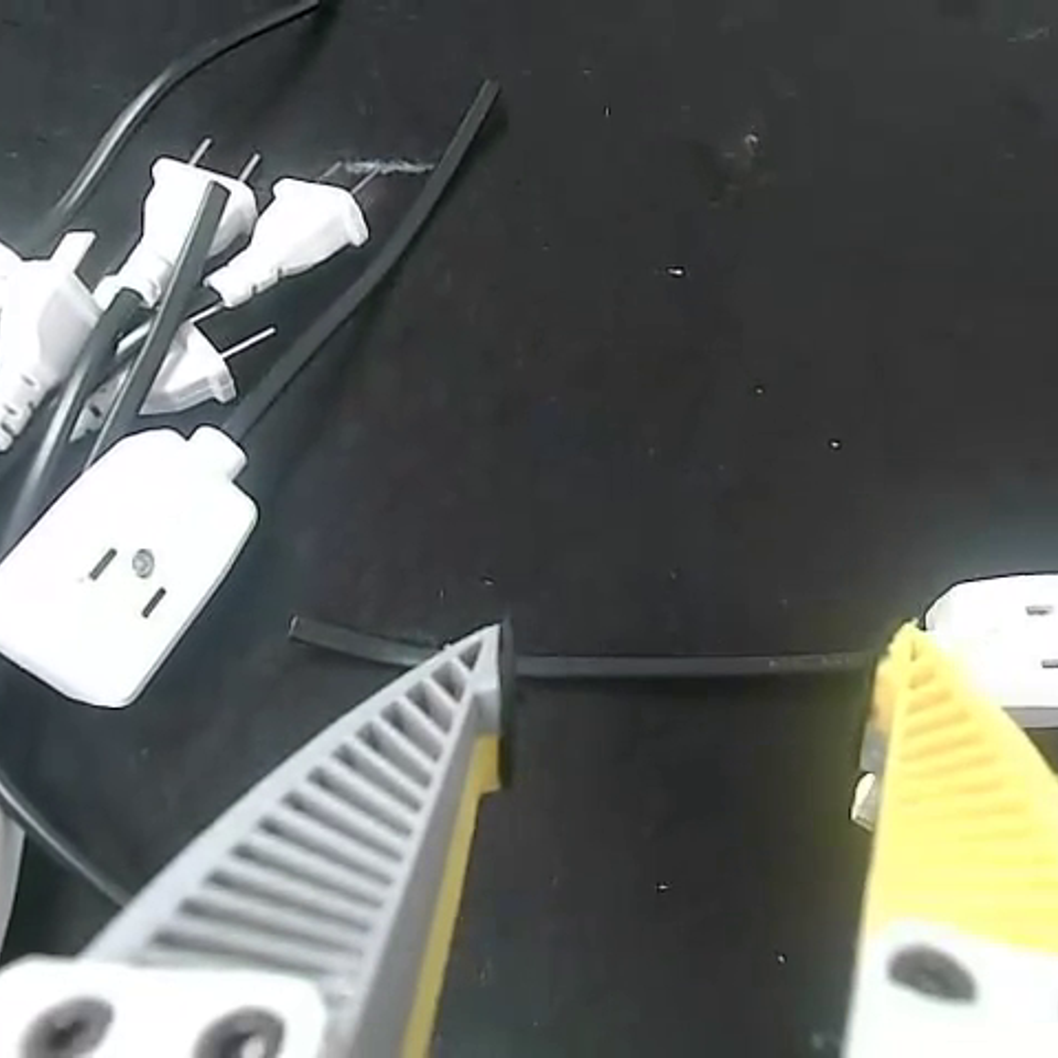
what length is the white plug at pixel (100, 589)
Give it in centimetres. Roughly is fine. 6 cm
